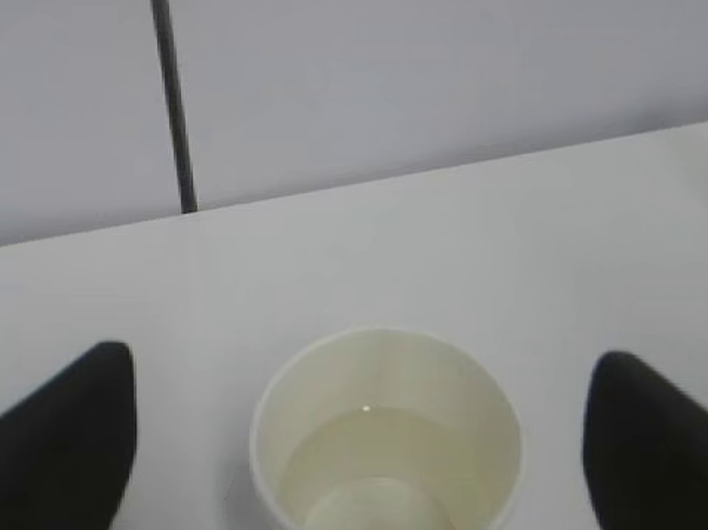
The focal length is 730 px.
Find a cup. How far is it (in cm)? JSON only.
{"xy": [386, 438], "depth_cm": 24.5}
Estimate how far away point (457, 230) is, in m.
0.395
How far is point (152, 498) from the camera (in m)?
0.265
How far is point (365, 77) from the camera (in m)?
0.401
